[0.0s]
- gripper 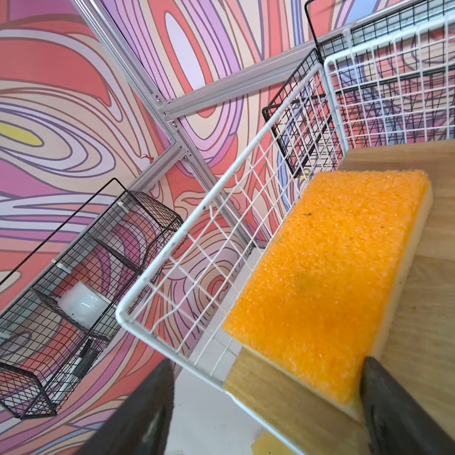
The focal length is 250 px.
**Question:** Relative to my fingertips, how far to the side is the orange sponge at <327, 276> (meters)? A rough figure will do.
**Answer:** right 0.03 metres

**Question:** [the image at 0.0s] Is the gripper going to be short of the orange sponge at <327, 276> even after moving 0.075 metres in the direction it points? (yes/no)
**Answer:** no

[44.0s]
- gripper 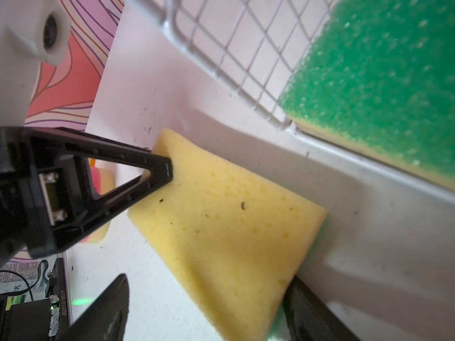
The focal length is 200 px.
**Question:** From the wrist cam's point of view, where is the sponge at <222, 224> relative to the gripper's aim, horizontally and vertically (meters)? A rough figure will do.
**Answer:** right 0.01 metres, up 0.01 metres

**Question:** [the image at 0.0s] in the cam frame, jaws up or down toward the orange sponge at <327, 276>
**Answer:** up

